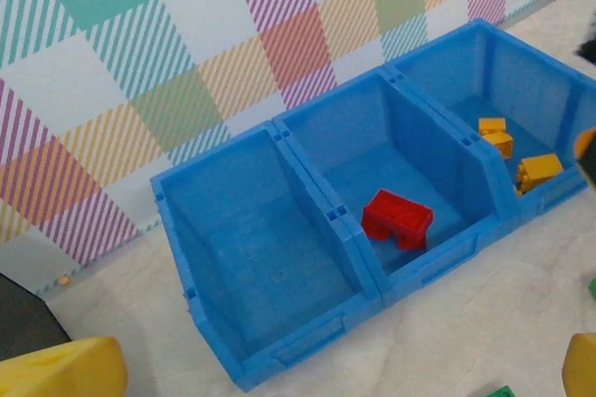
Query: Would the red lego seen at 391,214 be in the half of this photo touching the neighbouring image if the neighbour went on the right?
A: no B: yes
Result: B
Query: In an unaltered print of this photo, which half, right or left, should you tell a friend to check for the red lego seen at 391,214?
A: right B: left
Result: A
